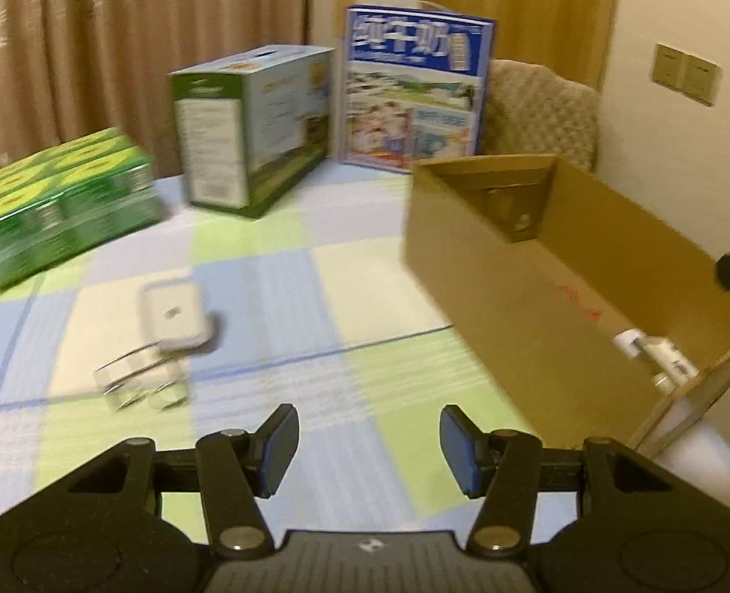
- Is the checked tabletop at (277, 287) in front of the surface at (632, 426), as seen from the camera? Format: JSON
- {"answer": false}
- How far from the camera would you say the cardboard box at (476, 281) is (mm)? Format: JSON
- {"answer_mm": 362}
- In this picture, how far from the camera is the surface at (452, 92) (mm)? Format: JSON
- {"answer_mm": 599}
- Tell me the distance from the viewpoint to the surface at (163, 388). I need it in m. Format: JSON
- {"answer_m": 0.347}
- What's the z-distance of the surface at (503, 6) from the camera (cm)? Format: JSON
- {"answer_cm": 65.7}
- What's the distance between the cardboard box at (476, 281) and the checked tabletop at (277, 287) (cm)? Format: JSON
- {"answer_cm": 21.4}
